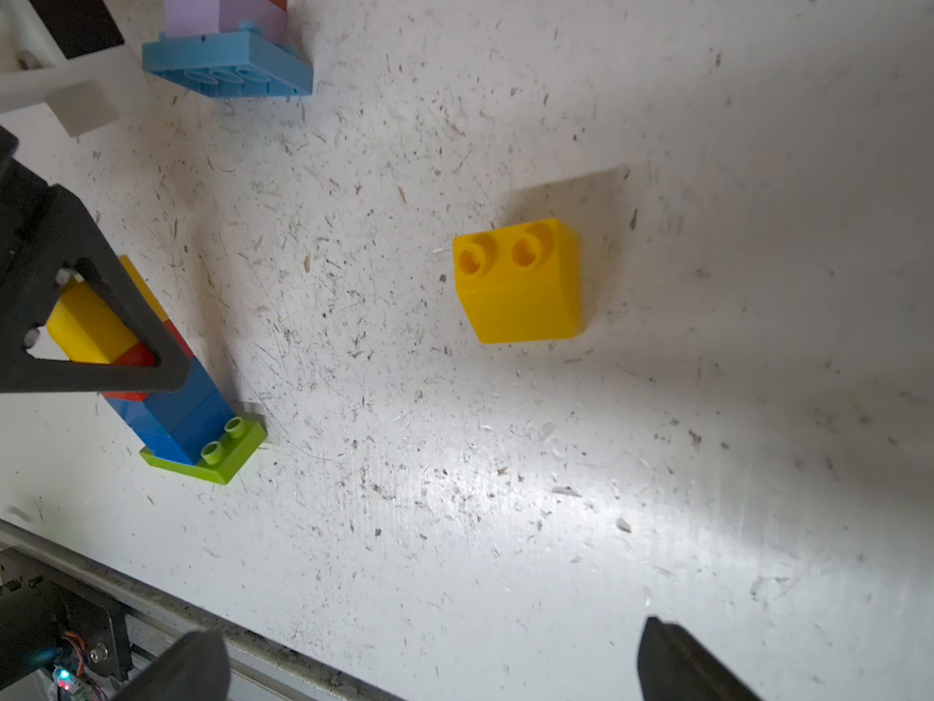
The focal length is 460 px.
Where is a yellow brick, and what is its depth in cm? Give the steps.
Position in the image: (515, 264)
Opposite edges: (515, 226), (522, 341)
Size in pixels = √((522 − 515)² + (341 − 226)²) = 115 px
Physical size ≈ 3.4 cm
Depth = focal length × physical size / size in pixels = 460 × 3.4 / 115 = 13.6 cm
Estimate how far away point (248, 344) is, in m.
0.227
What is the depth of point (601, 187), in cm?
14.3
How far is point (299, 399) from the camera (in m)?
0.217
